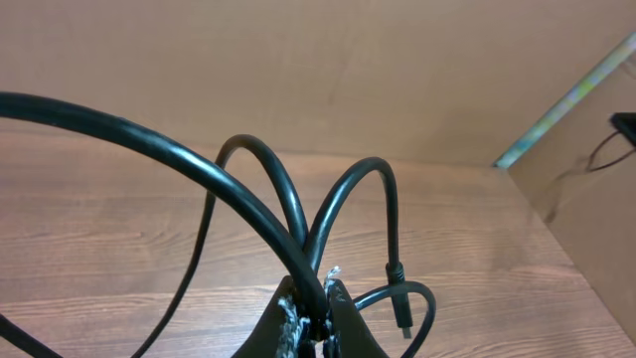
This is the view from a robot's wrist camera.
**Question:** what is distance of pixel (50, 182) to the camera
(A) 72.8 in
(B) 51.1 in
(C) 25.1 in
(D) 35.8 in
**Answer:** C

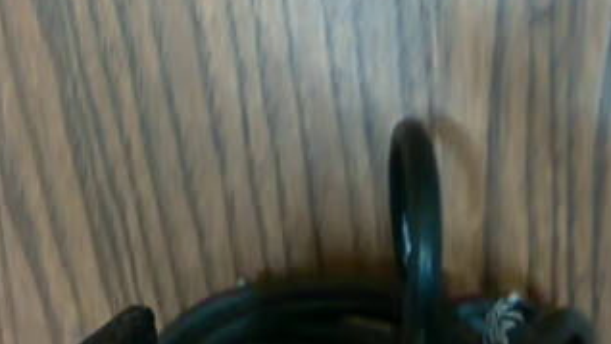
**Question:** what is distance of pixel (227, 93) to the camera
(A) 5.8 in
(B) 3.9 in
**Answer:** A

